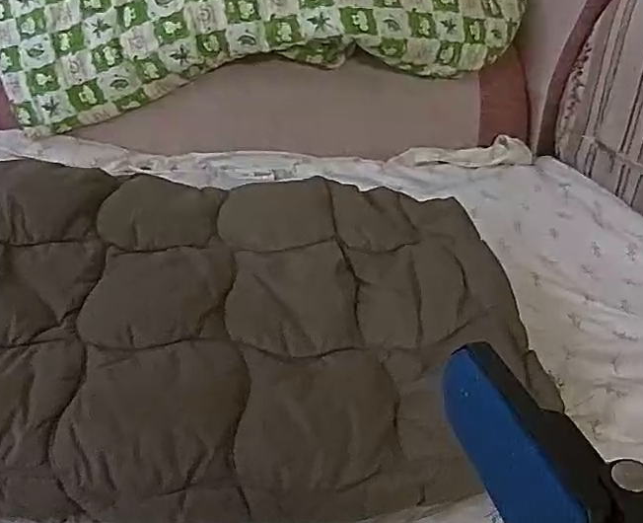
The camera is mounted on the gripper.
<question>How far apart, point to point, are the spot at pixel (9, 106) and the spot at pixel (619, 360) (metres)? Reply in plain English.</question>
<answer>The Euclidean distance from the spot at pixel (9, 106) to the spot at pixel (619, 360) measures 0.798 metres.</answer>
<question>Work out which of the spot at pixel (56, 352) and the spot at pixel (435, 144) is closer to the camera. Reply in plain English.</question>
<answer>Between the spot at pixel (56, 352) and the spot at pixel (435, 144), the one closer to the camera is the spot at pixel (56, 352).</answer>
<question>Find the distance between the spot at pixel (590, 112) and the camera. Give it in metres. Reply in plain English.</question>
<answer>The camera is separated from the spot at pixel (590, 112) by 0.819 metres.</answer>
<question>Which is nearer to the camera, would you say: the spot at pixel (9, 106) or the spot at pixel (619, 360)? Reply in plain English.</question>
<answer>Depth-wise, of the spot at pixel (9, 106) and the spot at pixel (619, 360), the nearer is the spot at pixel (619, 360).</answer>
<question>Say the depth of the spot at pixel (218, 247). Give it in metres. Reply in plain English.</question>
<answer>In this image, the depth of the spot at pixel (218, 247) is roughly 0.453 metres.</answer>
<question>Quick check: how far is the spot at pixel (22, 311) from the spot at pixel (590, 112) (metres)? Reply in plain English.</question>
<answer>In the real scene, the spot at pixel (22, 311) and the spot at pixel (590, 112) are separated by 0.790 metres, point to point.</answer>
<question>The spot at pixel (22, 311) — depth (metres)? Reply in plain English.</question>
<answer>The camera sees the spot at pixel (22, 311) at a depth of 0.368 metres.</answer>
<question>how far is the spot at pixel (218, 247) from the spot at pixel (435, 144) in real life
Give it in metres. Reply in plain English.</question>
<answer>Measured in 3D, the distance from the spot at pixel (435, 144) to the spot at pixel (218, 247) is 0.518 metres.</answer>
